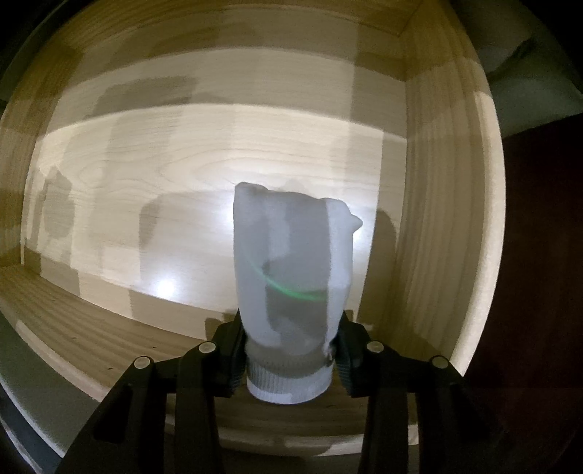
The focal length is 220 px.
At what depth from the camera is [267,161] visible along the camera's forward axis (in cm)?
11.6

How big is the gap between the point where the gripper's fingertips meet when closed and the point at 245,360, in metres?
0.05

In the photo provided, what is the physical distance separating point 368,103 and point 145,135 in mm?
143

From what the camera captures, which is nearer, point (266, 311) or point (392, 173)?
point (266, 311)

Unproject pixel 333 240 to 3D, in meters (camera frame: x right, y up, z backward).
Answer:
(0.018, 0.003, -0.088)

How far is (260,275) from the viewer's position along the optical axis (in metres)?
0.09

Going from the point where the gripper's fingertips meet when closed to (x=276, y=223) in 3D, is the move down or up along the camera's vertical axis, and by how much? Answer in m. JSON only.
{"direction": "up", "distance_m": 0.046}

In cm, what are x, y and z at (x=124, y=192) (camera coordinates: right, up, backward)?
(-10.7, 3.6, -11.4)

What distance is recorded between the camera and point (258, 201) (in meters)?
0.09

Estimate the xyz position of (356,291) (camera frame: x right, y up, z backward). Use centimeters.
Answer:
(4.0, -2.7, -13.0)

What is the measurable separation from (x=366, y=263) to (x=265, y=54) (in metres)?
0.15

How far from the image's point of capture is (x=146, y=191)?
115mm

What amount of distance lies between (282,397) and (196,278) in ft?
0.27

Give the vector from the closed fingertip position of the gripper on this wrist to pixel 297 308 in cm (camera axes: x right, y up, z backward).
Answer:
(0.2, 1.2, 4.1)

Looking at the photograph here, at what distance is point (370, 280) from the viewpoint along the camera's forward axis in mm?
130

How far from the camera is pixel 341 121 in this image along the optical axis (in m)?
0.12

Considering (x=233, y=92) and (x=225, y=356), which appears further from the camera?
(x=233, y=92)

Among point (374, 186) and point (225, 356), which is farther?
point (374, 186)

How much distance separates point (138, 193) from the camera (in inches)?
4.51

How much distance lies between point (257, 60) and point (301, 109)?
0.05 m

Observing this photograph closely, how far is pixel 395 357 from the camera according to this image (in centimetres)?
7.1

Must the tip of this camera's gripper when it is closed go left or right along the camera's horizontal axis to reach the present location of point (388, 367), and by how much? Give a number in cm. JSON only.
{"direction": "right", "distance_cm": 3.4}

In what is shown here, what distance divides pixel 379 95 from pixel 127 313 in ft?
0.76

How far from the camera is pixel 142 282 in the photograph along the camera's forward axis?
12.4cm

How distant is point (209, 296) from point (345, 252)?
3.35 inches
